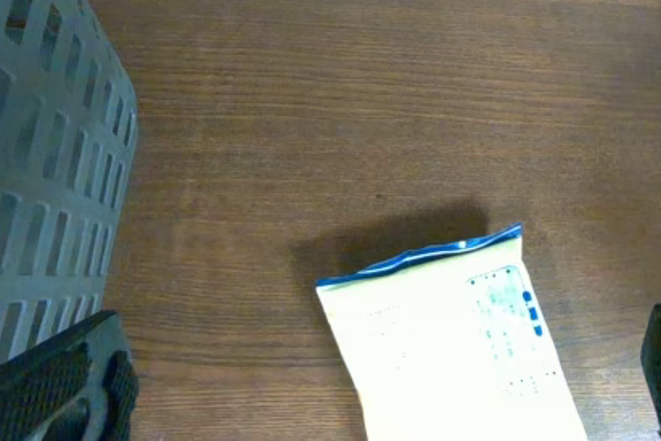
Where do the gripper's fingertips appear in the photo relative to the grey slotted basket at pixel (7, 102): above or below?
The gripper's fingertips appear below the grey slotted basket at pixel (7, 102) in the photo.
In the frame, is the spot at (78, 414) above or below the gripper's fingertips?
In the frame, the spot at (78, 414) is below the gripper's fingertips.
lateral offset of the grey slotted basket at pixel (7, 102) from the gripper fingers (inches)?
Close to 5.5 in to the left.
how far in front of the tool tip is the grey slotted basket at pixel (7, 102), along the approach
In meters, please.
0.105 m ahead.
